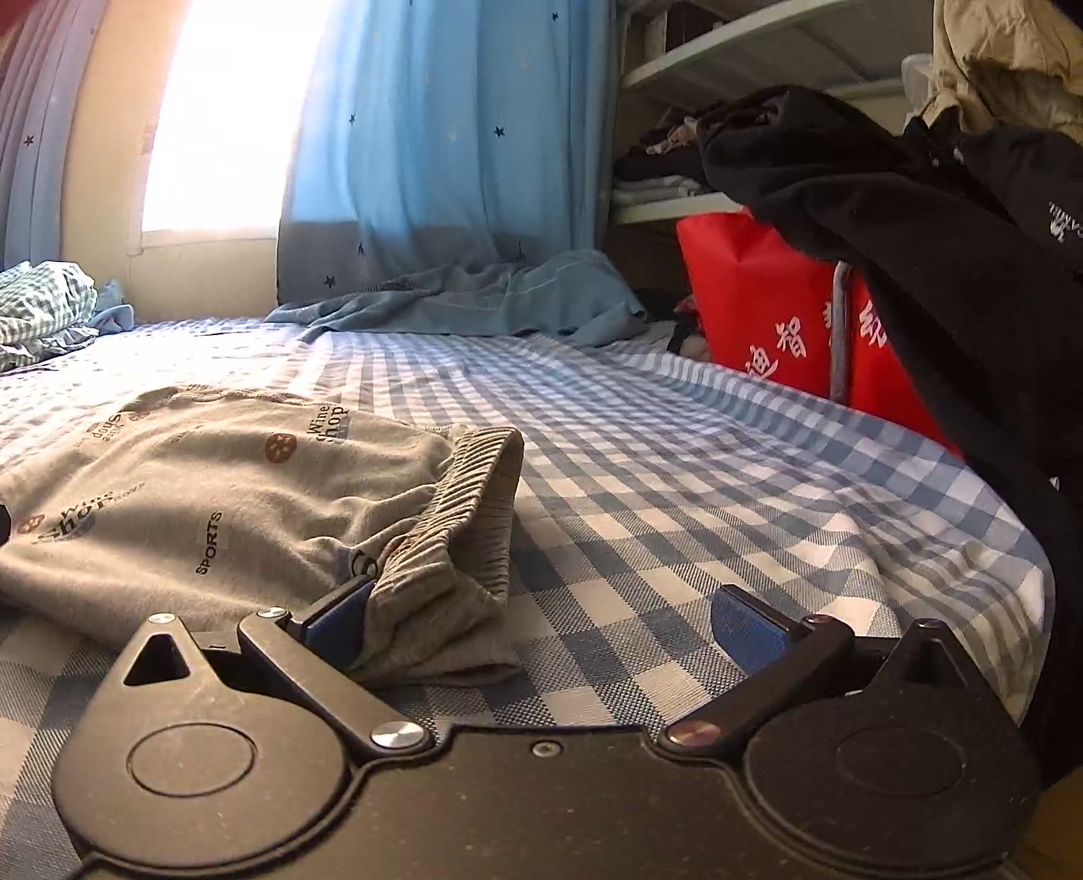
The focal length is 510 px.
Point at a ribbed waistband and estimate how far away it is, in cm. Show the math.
Location: (468, 515)
Endpoints: (400, 543), (507, 579)
Size in the image = √((507 − 400)² + (579 − 543)²) = 113 px
Physical size ≈ 3.4 cm
Depth = focal length × physical size ÷ size in the image = 510 × 3.4 ÷ 113 = 15.3 cm
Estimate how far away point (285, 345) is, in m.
0.745
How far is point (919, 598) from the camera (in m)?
0.182
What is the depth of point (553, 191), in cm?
135.0
